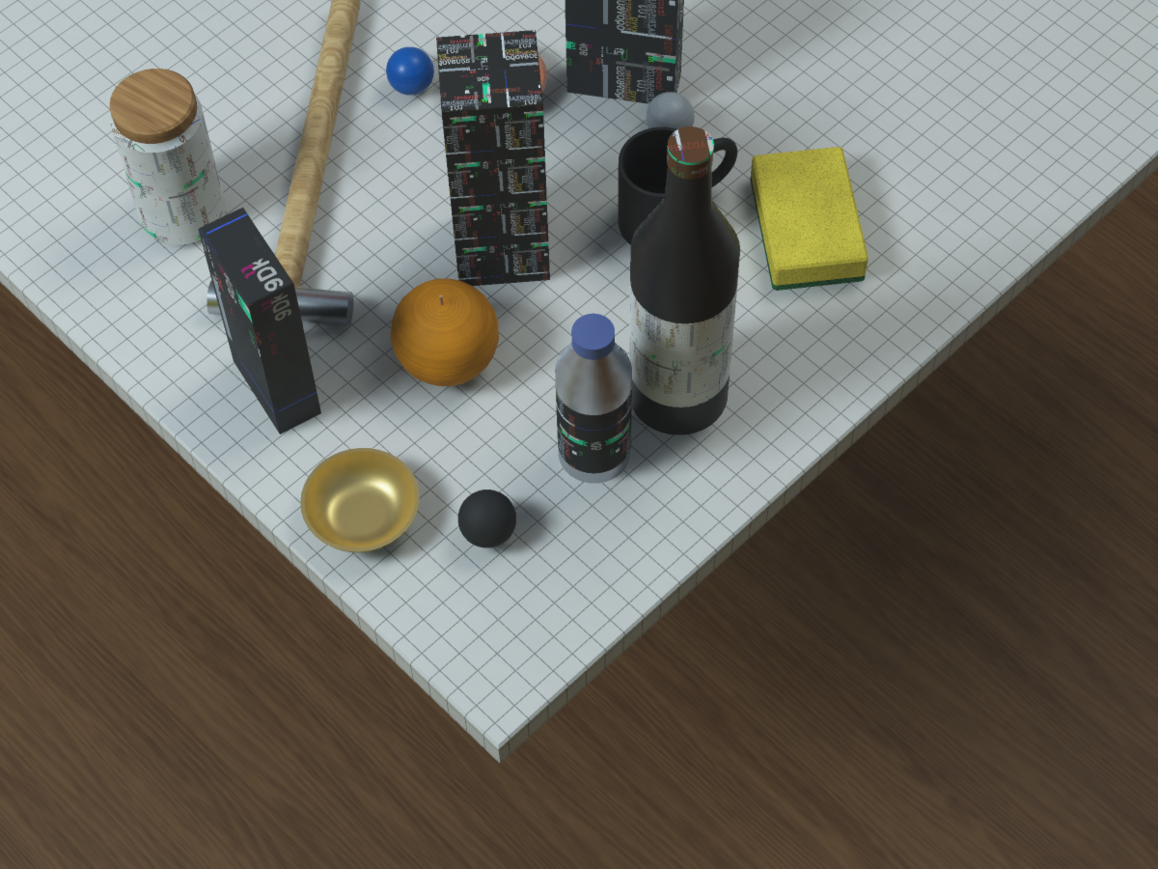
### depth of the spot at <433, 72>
Around 1.83 meters.

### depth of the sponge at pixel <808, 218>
Around 1.73 meters.

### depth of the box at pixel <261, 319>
Around 1.54 meters.

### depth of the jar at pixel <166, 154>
Around 1.66 meters.

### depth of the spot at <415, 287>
Around 1.67 meters.

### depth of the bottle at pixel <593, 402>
Around 1.55 meters.

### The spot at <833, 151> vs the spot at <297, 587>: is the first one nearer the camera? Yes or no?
Yes.

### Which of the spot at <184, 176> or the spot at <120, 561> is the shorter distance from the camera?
The spot at <184, 176>.

